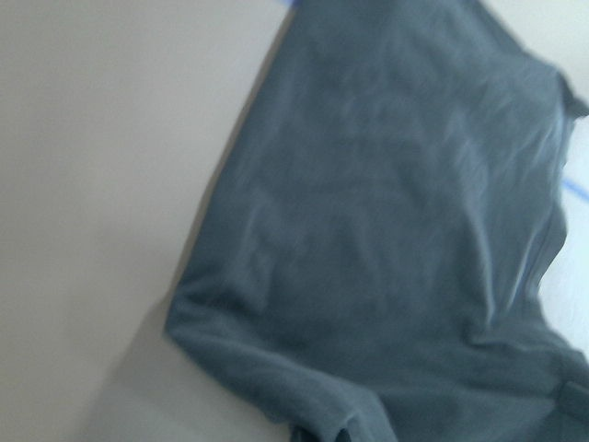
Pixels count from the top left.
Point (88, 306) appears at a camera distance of 24.0 centimeters.
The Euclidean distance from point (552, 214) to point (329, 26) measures 29.9 centimeters.
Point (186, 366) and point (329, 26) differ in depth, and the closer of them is point (186, 366).
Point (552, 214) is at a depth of 44.0 centimeters.
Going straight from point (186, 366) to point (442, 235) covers 23.2 centimeters.
